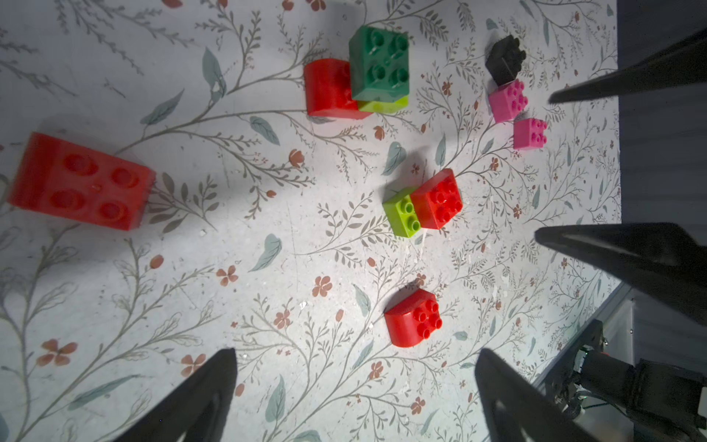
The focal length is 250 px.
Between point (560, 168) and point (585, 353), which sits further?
point (585, 353)

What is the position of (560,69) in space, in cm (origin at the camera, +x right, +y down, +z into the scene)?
(30.2, -20.6, 35.9)

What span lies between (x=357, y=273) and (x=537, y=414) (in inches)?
6.04

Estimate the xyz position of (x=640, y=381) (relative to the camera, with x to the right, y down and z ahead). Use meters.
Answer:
(0.436, 0.227, 0.373)

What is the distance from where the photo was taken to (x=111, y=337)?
0.447 feet

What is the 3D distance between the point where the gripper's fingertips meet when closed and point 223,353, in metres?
0.05

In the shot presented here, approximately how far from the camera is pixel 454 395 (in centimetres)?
28.4

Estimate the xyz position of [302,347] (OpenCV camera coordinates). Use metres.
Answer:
(-0.038, 0.092, 0.191)

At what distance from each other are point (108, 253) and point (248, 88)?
12.1 centimetres

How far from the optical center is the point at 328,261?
7.79 inches

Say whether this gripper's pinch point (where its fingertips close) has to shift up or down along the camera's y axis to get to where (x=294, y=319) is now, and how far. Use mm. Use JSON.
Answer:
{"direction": "down", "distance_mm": 20}

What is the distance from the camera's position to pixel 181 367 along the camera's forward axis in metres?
0.15

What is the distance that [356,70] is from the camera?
0.15m

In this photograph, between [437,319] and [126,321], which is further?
[437,319]

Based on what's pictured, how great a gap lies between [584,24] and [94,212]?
62.4 cm

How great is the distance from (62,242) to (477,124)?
343 mm

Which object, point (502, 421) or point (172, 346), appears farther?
point (172, 346)

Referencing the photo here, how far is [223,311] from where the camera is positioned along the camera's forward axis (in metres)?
0.16

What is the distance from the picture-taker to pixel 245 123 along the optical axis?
163 millimetres

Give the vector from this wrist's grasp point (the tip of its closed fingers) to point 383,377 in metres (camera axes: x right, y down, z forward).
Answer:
(0.029, 0.087, 0.136)

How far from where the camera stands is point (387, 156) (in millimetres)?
220

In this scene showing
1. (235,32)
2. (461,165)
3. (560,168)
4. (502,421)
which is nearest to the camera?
(502,421)

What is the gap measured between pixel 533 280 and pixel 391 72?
1.162 feet

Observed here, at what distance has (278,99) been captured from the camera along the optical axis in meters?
0.17

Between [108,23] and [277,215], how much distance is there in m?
0.13

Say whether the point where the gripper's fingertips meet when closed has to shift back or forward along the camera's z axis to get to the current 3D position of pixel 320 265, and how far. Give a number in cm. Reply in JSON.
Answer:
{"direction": "forward", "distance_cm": 10.0}

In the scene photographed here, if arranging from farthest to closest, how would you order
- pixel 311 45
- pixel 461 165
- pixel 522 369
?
pixel 522 369 → pixel 461 165 → pixel 311 45
